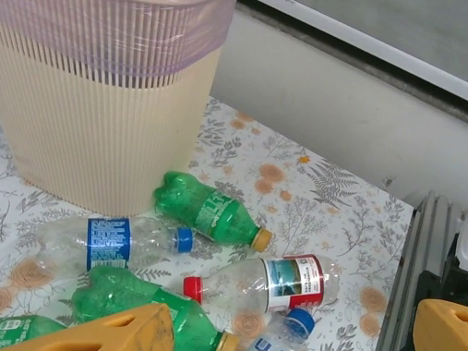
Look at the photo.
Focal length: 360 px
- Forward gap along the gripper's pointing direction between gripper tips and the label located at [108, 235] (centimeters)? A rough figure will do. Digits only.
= 25
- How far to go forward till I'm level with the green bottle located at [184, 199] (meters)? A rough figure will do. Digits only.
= 0.34
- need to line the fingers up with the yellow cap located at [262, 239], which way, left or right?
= left
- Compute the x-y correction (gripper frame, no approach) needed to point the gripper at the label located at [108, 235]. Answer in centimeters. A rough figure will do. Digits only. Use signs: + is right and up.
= -19, -14
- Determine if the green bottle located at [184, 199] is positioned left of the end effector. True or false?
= True.
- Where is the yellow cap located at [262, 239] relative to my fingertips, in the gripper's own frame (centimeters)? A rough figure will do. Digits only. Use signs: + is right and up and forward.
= -4, -19, 32
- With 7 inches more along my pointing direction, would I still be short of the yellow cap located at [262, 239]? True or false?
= True.
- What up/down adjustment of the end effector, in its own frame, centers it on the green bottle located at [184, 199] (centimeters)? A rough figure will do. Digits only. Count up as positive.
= -14
